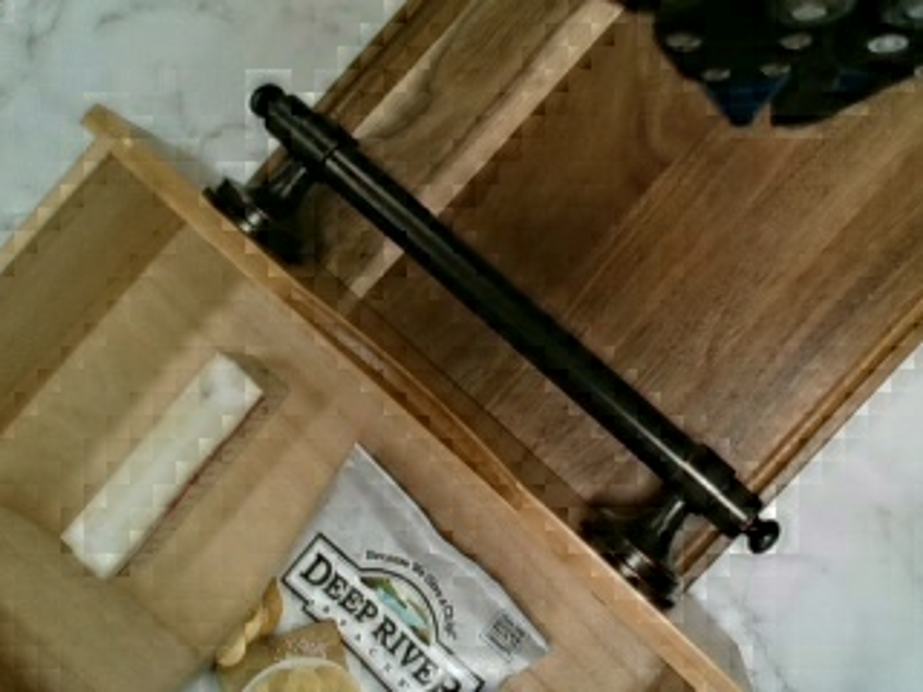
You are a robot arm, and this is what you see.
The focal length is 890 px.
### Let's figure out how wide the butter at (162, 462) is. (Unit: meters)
about 0.03m

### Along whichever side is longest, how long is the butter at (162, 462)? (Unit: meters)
about 0.12m

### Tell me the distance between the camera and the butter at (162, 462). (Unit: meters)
about 0.42m

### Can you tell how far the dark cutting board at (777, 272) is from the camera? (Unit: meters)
about 0.44m

